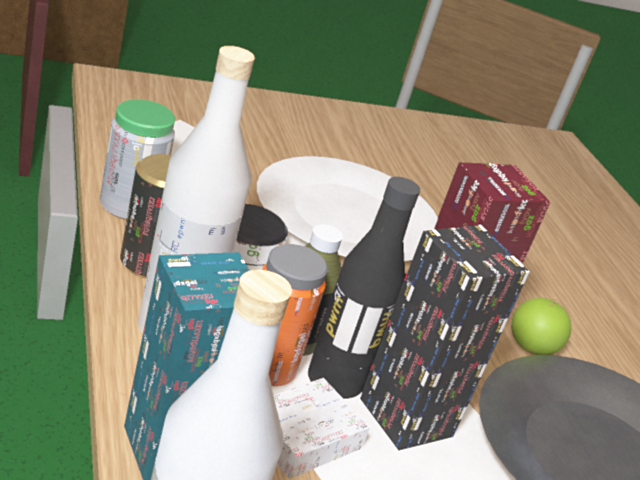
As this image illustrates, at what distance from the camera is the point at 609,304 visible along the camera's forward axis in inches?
48.28

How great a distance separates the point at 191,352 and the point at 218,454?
160 mm

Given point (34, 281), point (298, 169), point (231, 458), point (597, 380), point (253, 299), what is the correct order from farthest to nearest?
point (34, 281) > point (298, 169) > point (597, 380) > point (231, 458) > point (253, 299)

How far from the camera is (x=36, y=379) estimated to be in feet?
6.692

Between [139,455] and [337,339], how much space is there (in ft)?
0.715

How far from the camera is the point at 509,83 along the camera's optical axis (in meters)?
2.370

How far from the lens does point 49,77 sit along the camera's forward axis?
3225 millimetres

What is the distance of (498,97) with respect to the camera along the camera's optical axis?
2.395 m

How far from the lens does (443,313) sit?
82.4 centimetres

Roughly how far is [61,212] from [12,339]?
1.037ft

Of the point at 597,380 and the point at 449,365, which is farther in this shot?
the point at 597,380

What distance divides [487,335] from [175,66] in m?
2.894

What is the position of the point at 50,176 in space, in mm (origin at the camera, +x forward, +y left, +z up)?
(2171, 616, 145)

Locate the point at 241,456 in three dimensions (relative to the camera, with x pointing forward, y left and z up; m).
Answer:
(0.568, 0.047, -0.130)

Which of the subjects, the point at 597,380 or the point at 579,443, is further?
the point at 597,380

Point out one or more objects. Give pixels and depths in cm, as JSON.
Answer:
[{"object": "bottle", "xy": [365, 295], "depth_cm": 87.1}, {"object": "box", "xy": [316, 427], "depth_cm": 85.2}]

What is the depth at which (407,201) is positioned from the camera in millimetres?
834

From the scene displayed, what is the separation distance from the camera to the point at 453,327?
2.687 feet
